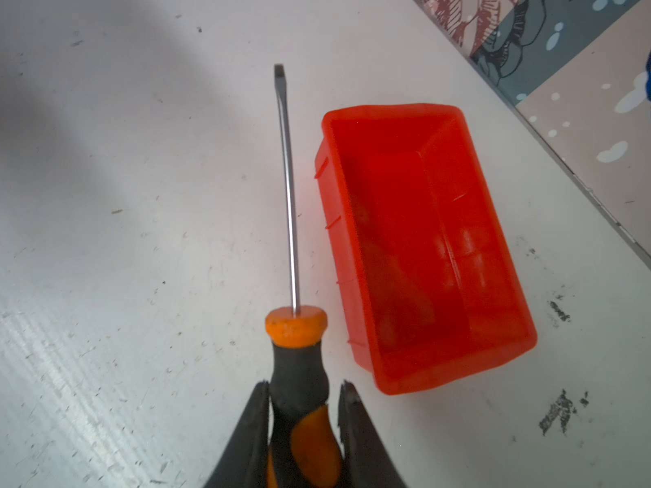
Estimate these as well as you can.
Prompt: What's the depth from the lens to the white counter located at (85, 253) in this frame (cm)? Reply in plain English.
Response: From where the picture was taken, the white counter located at (85, 253) is about 19.9 cm away.

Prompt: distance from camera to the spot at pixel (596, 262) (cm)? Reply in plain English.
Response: The spot at pixel (596, 262) lies at roughly 33.7 cm from the camera.

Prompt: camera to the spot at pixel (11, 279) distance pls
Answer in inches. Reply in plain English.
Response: Along the camera's viewing axis, the spot at pixel (11, 279) is 7.2 in out.

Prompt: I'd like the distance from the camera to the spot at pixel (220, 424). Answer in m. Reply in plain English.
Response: The distance between the lens and the spot at pixel (220, 424) is 0.201 m.

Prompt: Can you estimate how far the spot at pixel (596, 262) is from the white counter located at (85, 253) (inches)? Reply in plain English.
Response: The white counter located at (85, 253) and the spot at pixel (596, 262) sit about 20.2 in from each other.

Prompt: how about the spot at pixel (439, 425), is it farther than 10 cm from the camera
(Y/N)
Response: Y.

